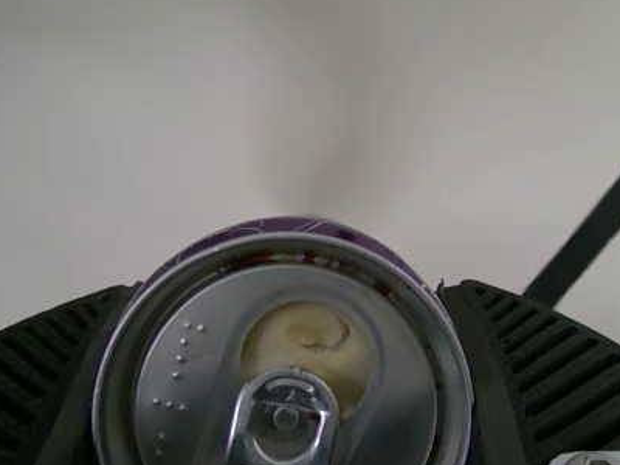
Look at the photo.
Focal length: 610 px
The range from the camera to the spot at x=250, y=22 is 310 mm.
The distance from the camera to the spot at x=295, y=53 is 311 mm.
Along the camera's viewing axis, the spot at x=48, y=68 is 304 mm out.
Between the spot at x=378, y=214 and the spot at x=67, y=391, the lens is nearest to the spot at x=67, y=391.
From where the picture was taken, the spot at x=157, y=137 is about 306 mm away.
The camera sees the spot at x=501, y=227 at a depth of 316 mm.
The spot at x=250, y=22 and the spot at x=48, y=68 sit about 100 mm from each other.
